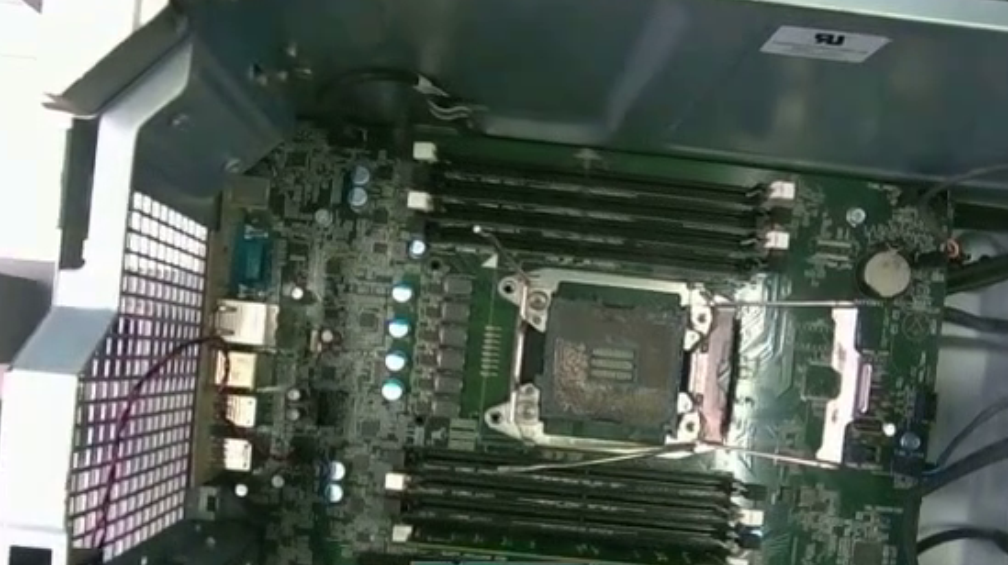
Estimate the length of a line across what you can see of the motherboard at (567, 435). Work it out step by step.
Real size ≈ 29.6 cm
Opposite edges: (238, 423), (924, 450)
Apparent size = √((924 − 238)² + (450 − 423)²) = 687 px
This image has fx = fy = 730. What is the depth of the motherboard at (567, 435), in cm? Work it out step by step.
Depth = focal length × real size / apparent size = 730 × 29.6 / 687 = 31.5 cm
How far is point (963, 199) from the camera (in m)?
0.326
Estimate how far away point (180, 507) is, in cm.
27.2
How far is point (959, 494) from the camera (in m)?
0.333
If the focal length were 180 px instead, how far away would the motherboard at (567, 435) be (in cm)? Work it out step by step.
Depth = focal length × real size / apparent size = 180 × 29.6 / 687 = 7.8 cm
